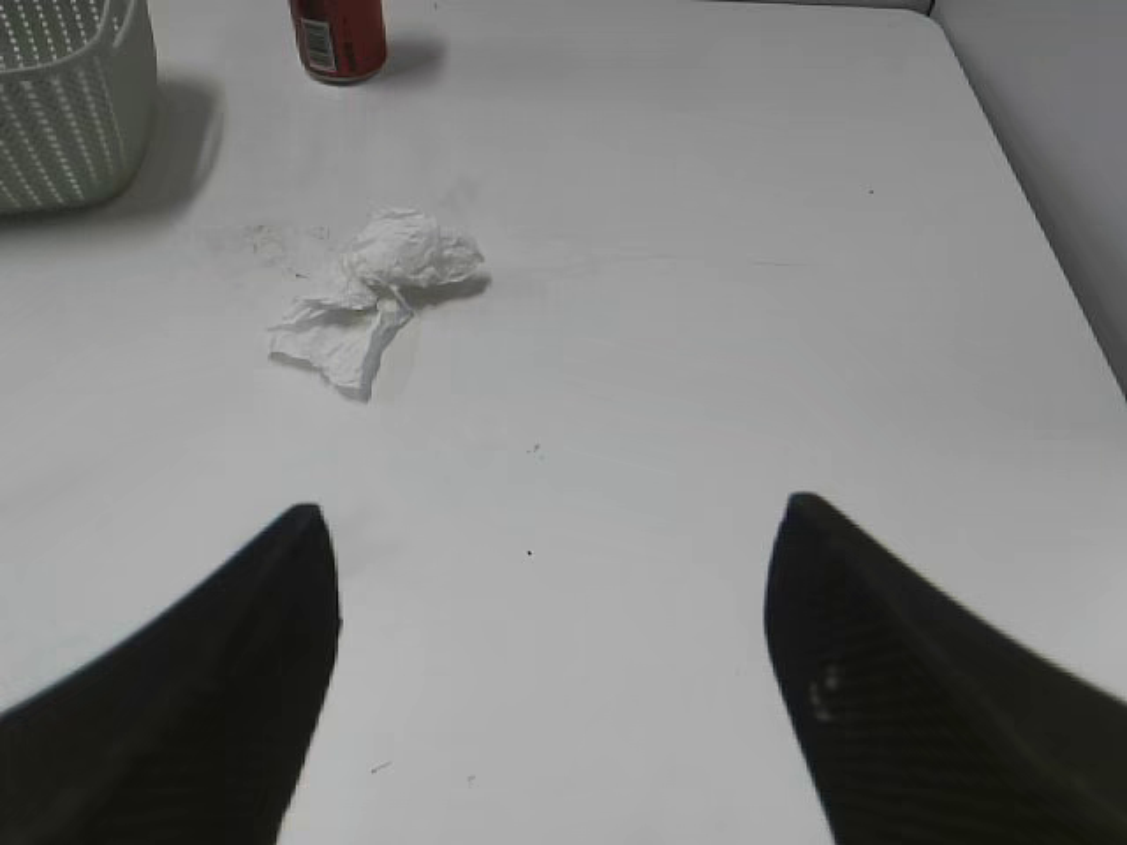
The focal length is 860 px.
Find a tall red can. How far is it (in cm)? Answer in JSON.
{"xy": [335, 36], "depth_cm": 50.4}
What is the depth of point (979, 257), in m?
0.46
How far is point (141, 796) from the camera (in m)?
0.07
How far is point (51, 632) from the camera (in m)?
0.32
